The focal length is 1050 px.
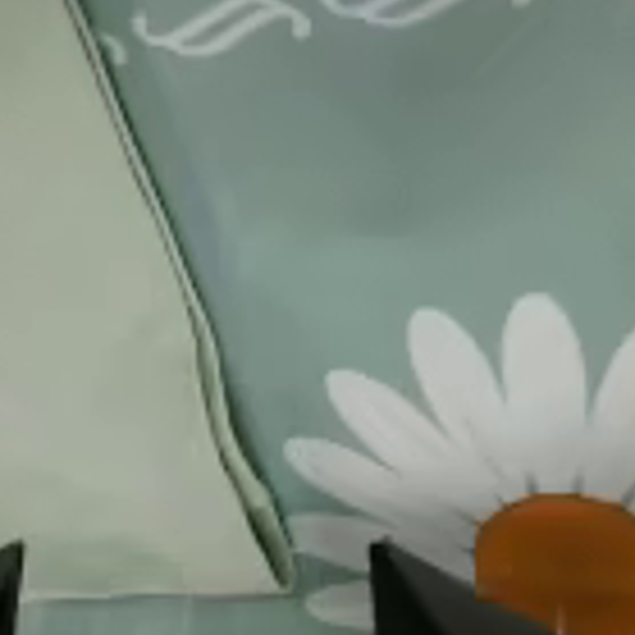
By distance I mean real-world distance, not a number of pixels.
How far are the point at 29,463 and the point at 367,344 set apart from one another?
0.313 feet

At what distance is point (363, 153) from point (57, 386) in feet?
0.30

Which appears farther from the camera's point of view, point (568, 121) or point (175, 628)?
point (175, 628)

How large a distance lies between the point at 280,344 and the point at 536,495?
0.06 m

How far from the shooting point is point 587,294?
0.612ft

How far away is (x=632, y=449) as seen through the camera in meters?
0.20

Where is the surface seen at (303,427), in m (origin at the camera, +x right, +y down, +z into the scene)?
(-0.003, 0.023, 0.217)

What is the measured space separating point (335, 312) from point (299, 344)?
0.01 meters

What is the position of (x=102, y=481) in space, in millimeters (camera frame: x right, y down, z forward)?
(-50, 39, 242)

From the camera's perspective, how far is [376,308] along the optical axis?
200 mm

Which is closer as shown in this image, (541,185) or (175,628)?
(541,185)

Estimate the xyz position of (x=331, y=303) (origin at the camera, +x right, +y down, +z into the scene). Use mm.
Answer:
(3, -3, 203)

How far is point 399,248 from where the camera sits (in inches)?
7.62

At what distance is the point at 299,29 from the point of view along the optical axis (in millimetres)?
182

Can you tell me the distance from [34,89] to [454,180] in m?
0.08

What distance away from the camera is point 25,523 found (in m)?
0.26

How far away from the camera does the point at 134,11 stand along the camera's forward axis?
0.620 feet

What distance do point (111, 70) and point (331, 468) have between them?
0.09m

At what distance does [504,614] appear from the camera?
16.2 cm

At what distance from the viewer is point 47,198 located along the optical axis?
212 mm
